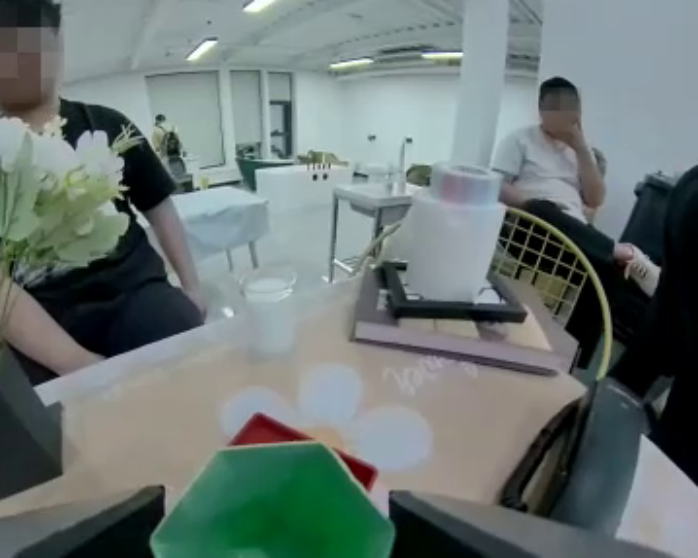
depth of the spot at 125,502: 2 in
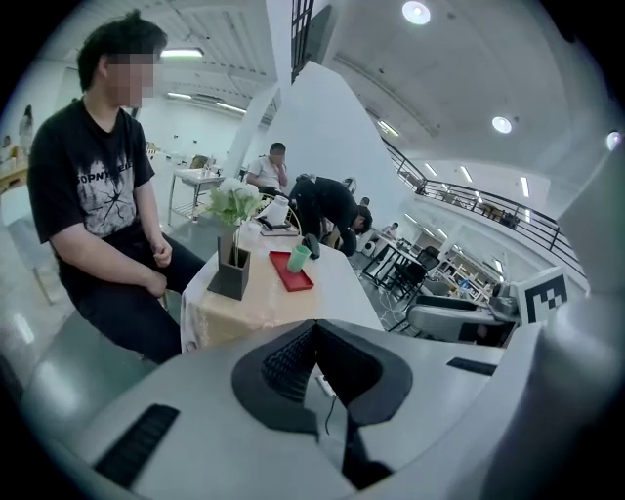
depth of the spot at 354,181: 134 in
